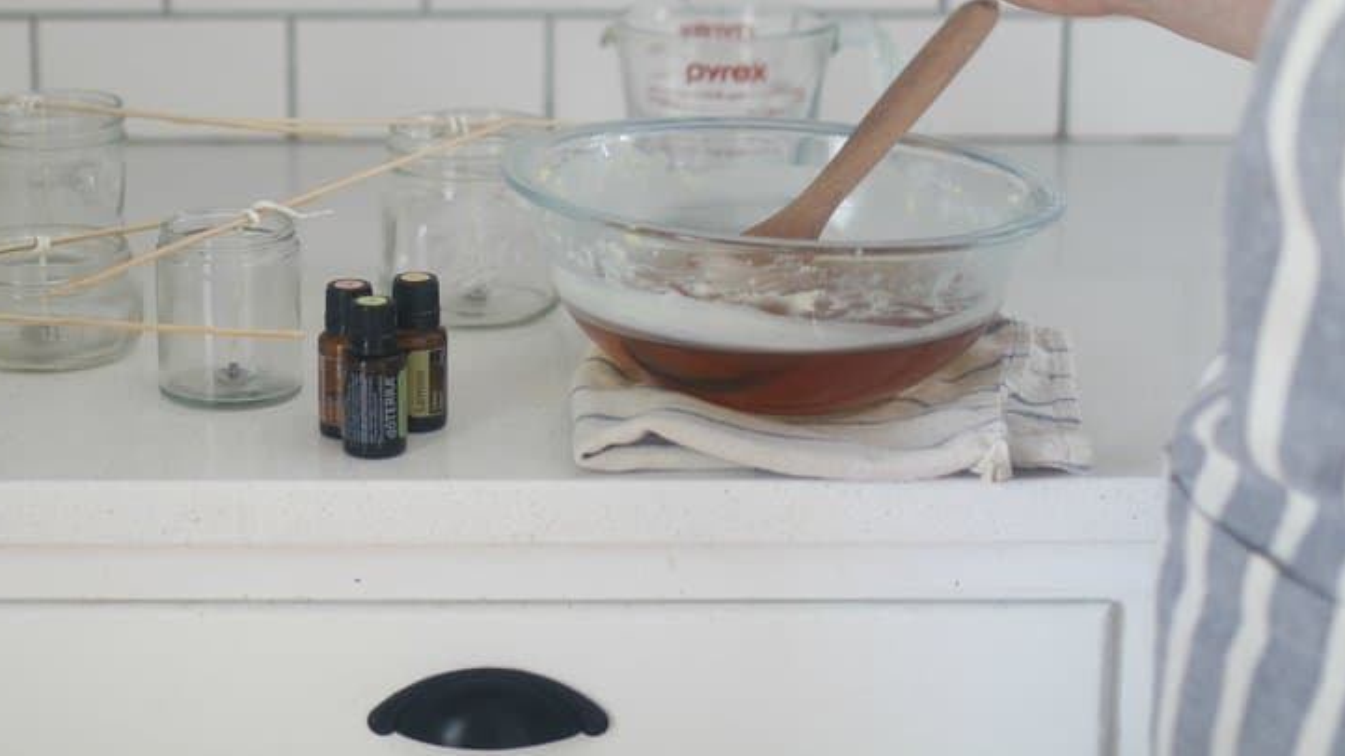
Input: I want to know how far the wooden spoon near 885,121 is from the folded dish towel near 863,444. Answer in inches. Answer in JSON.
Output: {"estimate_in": 6.3}
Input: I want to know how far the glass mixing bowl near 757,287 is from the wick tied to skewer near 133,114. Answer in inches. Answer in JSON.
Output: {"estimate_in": 15.7}
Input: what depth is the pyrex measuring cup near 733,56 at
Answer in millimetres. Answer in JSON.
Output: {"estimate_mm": 1778}
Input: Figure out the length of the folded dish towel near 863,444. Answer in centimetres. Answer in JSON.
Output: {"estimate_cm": 22.0}
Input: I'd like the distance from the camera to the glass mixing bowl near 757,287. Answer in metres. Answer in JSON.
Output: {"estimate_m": 1.386}
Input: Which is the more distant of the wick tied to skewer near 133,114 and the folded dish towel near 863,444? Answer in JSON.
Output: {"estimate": "wick tied to skewer"}
